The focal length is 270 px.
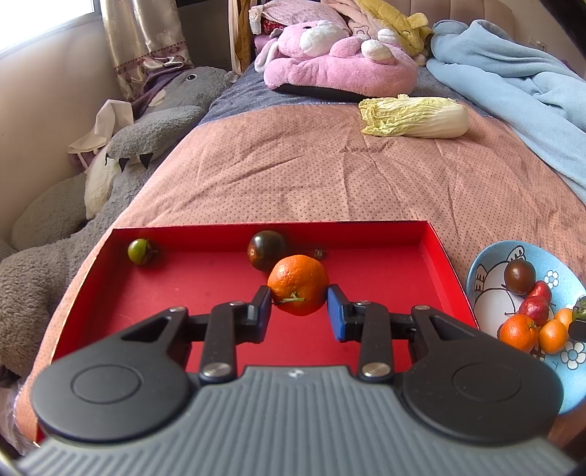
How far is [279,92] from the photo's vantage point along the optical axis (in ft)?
1.961

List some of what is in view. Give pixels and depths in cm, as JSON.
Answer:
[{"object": "dark purple-brown tomato", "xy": [266, 250], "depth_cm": 22.9}, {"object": "shallow red cardboard tray", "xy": [385, 271], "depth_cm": 24.6}, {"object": "small green tomato", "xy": [139, 251], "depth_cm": 23.8}, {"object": "round orange mandarin", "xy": [297, 284], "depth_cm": 15.1}, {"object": "dotted pink quilt", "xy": [330, 176], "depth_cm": 35.8}]

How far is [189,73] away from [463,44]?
117.2cm

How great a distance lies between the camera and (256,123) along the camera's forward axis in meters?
0.456

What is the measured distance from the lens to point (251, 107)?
1.823 ft

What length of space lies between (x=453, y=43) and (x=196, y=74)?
1.114 metres

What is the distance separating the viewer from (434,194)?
0.332 metres

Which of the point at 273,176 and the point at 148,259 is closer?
the point at 148,259

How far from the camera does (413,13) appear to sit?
129.0cm

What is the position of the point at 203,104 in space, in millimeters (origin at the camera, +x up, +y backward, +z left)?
(507, -1013, 396)

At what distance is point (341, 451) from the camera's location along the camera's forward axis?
0.120 ft

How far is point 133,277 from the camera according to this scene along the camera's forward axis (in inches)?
9.40

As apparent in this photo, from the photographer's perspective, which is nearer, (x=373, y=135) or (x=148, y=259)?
(x=148, y=259)

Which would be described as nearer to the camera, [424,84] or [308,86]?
[308,86]

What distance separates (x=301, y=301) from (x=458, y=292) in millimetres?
138

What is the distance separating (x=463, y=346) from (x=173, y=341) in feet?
0.283

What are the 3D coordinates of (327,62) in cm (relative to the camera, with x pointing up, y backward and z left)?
(35.6, -51.5, -6.4)

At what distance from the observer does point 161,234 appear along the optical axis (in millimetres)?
252
